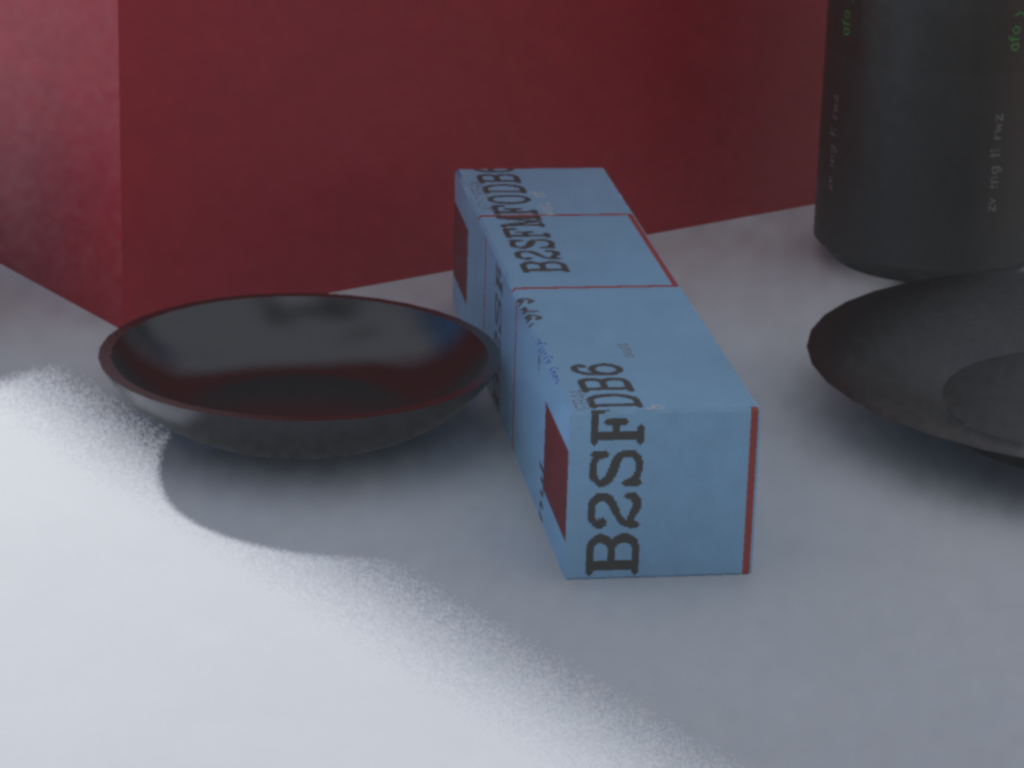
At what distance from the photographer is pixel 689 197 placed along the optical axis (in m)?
0.904

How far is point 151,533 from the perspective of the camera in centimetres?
66.1

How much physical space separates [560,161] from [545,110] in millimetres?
17

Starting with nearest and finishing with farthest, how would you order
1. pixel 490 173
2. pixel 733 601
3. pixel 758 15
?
pixel 733 601 < pixel 490 173 < pixel 758 15

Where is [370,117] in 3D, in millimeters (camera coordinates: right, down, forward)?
(-39, -74, 825)

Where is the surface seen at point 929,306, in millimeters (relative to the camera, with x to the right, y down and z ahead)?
(112, -21, 795)

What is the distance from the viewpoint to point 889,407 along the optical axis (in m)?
0.712

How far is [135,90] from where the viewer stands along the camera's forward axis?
77.8 cm

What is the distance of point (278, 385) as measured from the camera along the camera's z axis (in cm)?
74.6

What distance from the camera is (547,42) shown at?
0.854 metres

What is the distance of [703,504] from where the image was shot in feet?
2.101

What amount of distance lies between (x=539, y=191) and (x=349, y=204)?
0.063 meters

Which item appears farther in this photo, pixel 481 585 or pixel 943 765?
pixel 481 585

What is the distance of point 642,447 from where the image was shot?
2.080 feet

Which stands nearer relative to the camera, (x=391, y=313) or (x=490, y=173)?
(x=391, y=313)

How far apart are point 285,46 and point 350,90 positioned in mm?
26

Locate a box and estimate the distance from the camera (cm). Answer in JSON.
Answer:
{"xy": [605, 379], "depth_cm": 64.9}

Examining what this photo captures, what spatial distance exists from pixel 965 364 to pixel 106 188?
232 mm
